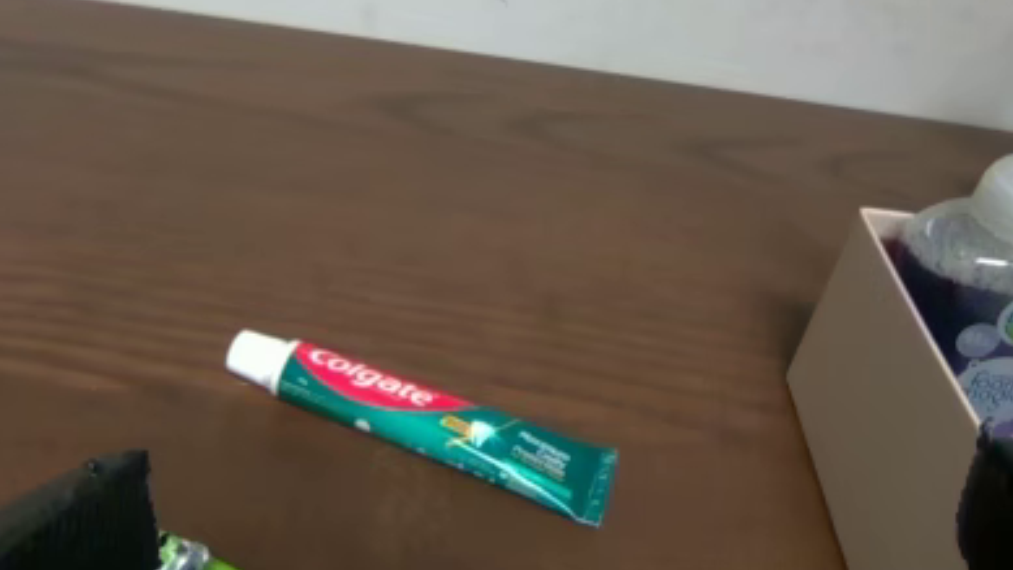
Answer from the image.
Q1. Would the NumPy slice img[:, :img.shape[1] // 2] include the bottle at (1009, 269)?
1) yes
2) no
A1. 2

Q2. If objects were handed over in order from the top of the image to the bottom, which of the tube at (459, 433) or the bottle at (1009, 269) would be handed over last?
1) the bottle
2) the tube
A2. 2

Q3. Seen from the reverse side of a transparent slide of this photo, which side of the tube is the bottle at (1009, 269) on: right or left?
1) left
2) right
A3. 1

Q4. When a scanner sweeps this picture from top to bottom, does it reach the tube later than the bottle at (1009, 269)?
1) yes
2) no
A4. 1

